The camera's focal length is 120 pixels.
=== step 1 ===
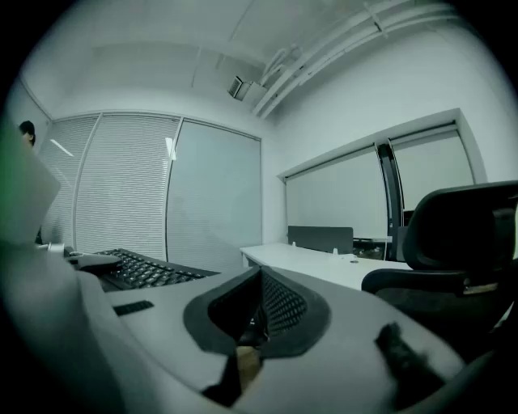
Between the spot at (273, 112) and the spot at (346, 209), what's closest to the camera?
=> the spot at (346, 209)
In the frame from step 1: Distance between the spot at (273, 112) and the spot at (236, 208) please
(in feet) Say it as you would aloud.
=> seven feet
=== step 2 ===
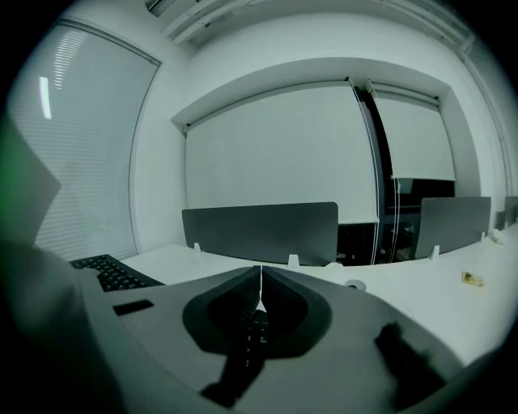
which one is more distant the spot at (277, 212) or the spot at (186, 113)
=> the spot at (186, 113)
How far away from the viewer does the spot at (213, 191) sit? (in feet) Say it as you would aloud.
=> three feet
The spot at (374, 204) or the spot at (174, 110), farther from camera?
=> the spot at (174, 110)
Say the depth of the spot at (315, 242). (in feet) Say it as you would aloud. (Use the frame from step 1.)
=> four feet
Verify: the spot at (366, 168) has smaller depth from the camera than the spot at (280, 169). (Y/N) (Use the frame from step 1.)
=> Y
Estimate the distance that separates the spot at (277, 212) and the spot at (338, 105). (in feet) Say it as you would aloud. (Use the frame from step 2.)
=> two feet
